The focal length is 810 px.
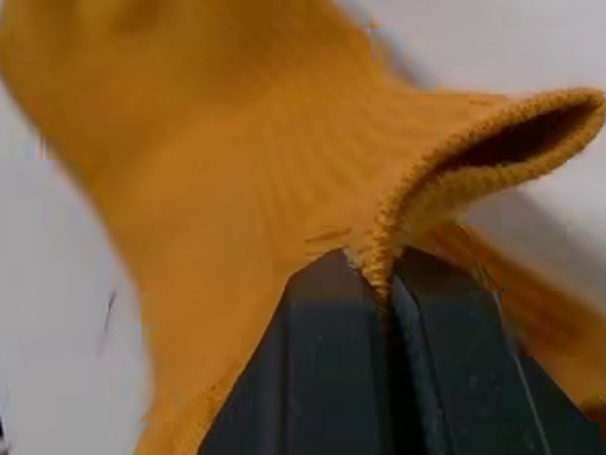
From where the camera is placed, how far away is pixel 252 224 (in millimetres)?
158

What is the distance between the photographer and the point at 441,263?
0.082 metres

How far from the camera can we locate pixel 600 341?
0.509ft

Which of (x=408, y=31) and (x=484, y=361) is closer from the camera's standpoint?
(x=484, y=361)

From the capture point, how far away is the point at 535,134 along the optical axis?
0.093 m

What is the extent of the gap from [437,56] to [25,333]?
0.461ft

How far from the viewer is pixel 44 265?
24.3 centimetres

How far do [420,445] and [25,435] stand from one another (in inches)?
6.98

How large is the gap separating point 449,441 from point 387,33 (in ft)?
0.580

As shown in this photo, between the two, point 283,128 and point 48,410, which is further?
point 48,410

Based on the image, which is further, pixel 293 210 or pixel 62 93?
pixel 62 93

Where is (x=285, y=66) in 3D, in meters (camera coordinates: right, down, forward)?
(-0.004, -0.038, 0.188)

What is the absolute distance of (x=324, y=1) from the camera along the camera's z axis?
7.32 inches

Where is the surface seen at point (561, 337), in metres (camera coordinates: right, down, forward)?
(0.051, 0.021, 0.157)

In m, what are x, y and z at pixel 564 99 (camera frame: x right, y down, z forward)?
(0.029, -0.014, 0.089)

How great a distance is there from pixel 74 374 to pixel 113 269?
0.101ft

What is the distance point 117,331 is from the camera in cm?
21.9

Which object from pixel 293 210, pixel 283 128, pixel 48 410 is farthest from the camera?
pixel 48 410

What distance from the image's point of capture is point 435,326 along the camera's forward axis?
2.80 inches

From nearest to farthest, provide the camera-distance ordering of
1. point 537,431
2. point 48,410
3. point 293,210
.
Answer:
point 537,431 → point 293,210 → point 48,410

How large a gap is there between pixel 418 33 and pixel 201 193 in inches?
3.06

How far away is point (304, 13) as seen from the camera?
0.184 m

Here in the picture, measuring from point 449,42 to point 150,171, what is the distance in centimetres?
8.6
